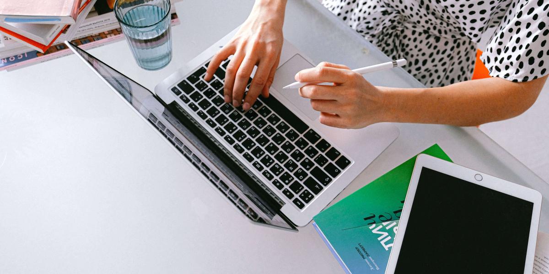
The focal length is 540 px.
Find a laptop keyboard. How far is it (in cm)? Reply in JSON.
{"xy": [266, 139], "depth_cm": 67.7}
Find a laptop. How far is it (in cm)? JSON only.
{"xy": [255, 139], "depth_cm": 67.7}
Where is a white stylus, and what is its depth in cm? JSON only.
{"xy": [357, 71], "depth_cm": 66.4}
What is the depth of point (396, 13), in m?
0.84
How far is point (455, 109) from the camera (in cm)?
69.0
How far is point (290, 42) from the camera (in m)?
0.77
